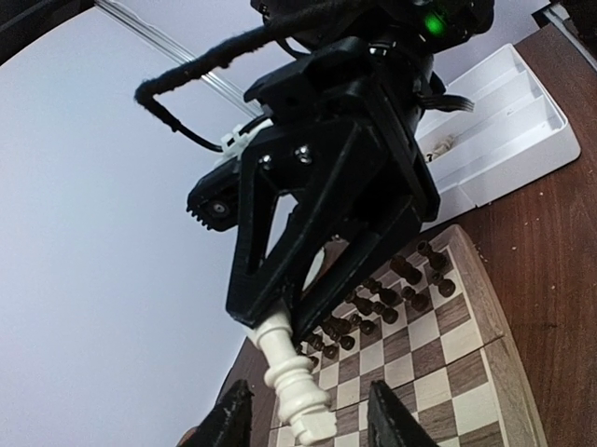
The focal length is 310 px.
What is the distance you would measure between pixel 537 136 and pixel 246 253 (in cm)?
35.2

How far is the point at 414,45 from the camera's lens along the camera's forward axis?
0.16 m

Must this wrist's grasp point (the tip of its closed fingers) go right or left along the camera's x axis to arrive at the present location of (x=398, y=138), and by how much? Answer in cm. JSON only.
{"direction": "right", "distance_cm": 3.5}

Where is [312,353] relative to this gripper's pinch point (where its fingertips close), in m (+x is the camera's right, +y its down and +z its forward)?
(0.005, 0.097, 0.278)

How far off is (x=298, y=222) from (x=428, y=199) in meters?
0.08

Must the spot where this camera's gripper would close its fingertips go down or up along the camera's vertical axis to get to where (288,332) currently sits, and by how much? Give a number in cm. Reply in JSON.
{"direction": "up", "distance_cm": 1.9}

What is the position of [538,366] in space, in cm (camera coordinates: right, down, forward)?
(16.4, 9.5, 16.8)

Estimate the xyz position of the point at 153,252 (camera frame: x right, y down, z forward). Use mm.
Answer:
(-332, 43, 622)

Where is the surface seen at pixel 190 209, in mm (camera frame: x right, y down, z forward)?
(-75, -15, 193)

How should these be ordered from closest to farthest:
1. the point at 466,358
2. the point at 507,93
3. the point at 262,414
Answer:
the point at 466,358 < the point at 507,93 < the point at 262,414

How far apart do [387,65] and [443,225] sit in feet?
0.81

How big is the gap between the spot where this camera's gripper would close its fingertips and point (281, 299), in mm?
35

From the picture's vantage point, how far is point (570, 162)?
0.23 meters

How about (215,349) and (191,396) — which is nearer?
(191,396)

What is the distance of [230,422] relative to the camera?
69 millimetres

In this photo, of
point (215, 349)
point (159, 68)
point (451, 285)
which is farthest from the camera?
point (159, 68)

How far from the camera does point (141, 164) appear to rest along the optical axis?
0.66 meters

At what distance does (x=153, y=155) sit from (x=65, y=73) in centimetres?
37.5

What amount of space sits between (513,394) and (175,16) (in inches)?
40.42

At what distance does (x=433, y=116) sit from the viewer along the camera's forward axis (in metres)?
0.49

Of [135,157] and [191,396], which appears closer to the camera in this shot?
[191,396]

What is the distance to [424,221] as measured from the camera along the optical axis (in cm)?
15.0

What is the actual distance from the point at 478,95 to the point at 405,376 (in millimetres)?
442

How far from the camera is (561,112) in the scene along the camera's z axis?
217mm

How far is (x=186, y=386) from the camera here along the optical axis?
567 millimetres

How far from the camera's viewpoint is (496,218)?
284 millimetres

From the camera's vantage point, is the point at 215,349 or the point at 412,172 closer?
the point at 412,172
